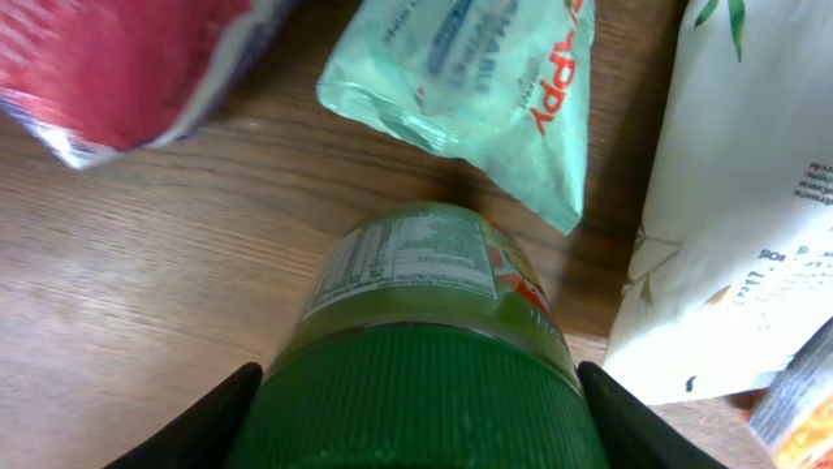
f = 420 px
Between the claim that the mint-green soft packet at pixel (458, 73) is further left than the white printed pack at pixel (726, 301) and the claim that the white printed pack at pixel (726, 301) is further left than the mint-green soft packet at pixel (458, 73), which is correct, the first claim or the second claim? The first claim
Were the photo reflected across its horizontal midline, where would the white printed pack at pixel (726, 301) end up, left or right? Right
